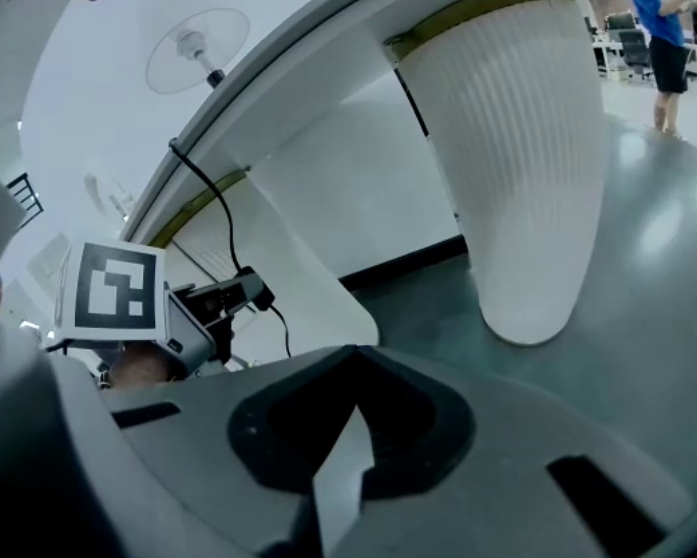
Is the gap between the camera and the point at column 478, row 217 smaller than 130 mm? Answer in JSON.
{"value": false}

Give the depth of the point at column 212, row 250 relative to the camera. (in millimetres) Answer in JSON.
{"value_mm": 346}

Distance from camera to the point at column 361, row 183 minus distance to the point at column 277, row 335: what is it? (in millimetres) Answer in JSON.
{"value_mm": 179}

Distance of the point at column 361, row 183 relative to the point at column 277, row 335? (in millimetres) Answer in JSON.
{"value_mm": 548}

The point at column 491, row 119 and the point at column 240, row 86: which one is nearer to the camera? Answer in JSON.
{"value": "point at column 240, row 86"}

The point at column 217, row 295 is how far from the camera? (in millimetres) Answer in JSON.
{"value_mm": 172}

